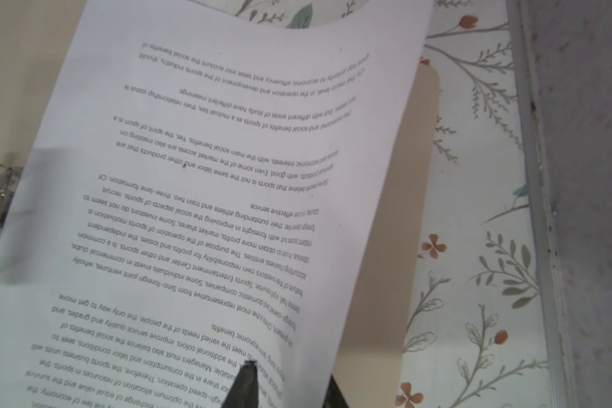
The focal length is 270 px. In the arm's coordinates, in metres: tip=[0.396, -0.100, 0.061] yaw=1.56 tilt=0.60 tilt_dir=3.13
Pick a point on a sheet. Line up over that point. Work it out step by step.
Sheet: at (196, 204)
Where the gripper would land: (282, 344)
Error right in the image ≈ -0.047 m
Error up in the image ≈ 0.070 m
Image right, in the arm's axes = (cos(yaw), sin(yaw)) = (cos(1.56), sin(1.56)) = (0.011, 1.000)
Image up, in the arm's axes = (-sin(yaw), cos(yaw)) = (-1.000, 0.011)
Move = error right * image right + error up * image up = -0.047 * (0.011, 1.000) + 0.070 * (-1.000, 0.011) = (-0.071, -0.046) m
Target = tip + move = (0.396, -0.100) + (-0.071, -0.046) = (0.325, -0.146) m
Length of the move = sqrt((-0.071)^2 + (-0.046)^2) = 0.085 m
Lined up to begin with (within 0.02 m)? 0.085 >= 0.02, so no
